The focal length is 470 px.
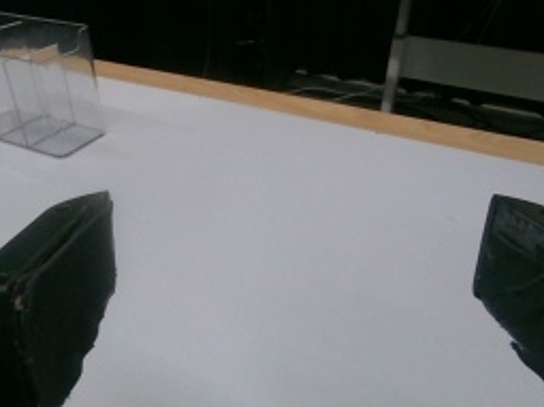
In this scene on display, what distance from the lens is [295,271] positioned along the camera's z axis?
289mm

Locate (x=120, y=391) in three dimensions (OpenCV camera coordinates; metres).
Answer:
(-0.072, 0.089, 0.217)

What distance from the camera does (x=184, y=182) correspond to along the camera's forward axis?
36.9 centimetres

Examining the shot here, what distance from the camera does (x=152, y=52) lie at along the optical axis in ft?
5.80

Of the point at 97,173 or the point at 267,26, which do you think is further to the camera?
the point at 267,26

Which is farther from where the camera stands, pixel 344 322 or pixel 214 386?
pixel 344 322

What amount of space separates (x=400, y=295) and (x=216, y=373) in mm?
116

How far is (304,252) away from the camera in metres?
0.30

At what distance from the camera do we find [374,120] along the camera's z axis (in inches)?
20.68

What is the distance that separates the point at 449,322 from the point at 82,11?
1.43m

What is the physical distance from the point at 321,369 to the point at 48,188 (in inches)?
9.98

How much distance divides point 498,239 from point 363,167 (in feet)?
1.02

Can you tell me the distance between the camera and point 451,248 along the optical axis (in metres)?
0.31

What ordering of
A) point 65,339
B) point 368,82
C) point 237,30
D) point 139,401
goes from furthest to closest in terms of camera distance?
point 368,82
point 237,30
point 139,401
point 65,339

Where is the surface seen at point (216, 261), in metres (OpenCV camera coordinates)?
(-0.036, 0.037, 0.295)

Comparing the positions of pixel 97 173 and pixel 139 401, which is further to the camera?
pixel 97 173

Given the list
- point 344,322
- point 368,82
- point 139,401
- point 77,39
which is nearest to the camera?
point 139,401

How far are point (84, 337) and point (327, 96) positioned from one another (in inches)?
84.41

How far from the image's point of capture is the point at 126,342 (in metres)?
0.24

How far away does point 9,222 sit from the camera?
319 mm

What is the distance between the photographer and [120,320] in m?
0.25

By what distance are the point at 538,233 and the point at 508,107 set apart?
2.21 m

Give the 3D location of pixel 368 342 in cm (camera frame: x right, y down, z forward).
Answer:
(5.0, 7.3, 24.6)
